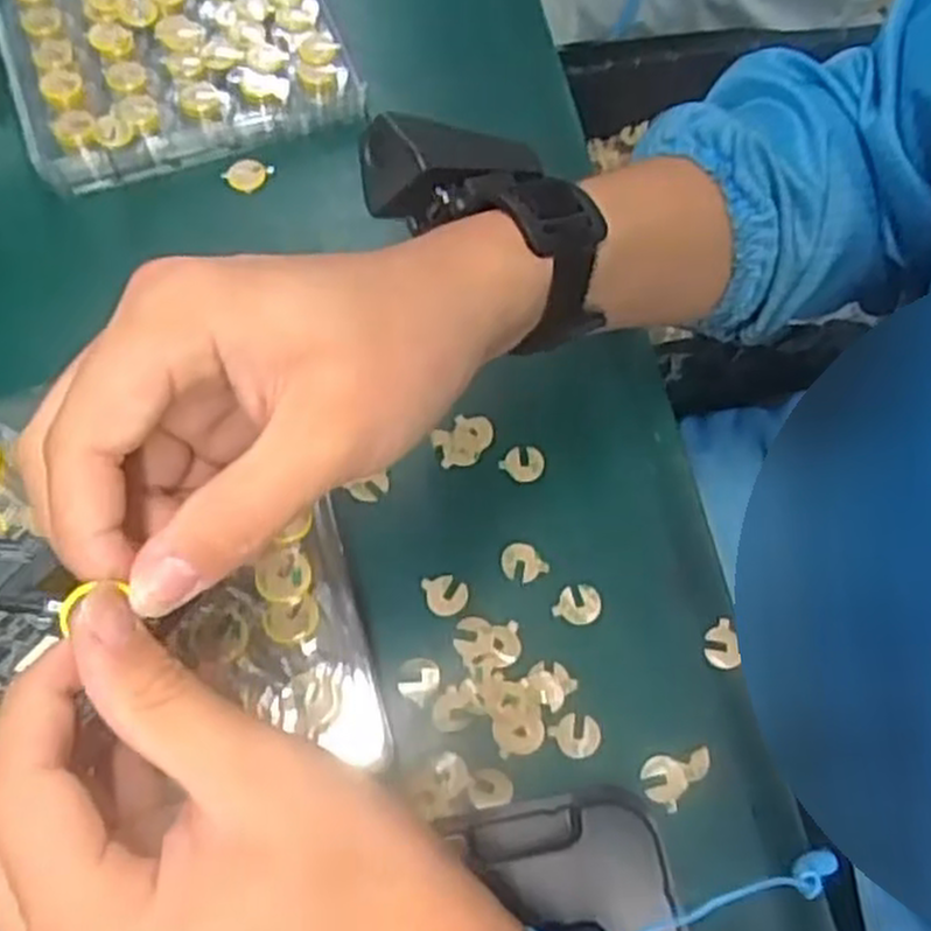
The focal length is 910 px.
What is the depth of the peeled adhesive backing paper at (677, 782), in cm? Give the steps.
Opposite edges: (640, 770), (710, 769)
Physical span ≈ 2.8 cm
Span in the image = √((710 - 640)² + (770 - 769)²) = 70 px
Distance from the camera = focal length × physical span / span in the image = 910 × 2.8 / 70 = 36.4 cm
